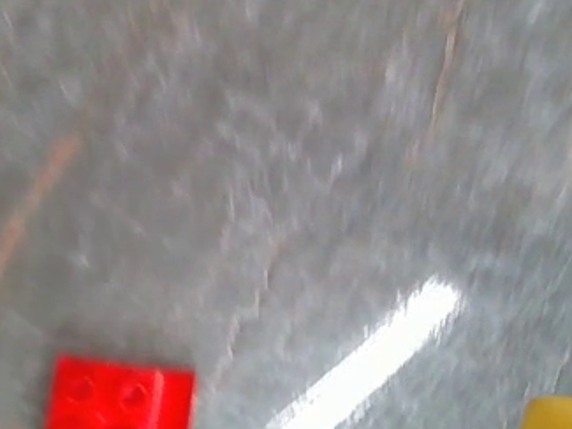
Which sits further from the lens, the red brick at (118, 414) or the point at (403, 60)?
The point at (403, 60) is farther.

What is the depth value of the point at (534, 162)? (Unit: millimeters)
Maybe 288 mm.

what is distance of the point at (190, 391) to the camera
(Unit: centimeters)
Depth: 22.9 cm.

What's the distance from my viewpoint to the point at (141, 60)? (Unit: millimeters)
About 241 mm.

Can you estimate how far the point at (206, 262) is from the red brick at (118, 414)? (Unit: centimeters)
Approximately 6.0 cm.

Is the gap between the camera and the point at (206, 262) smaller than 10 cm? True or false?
false

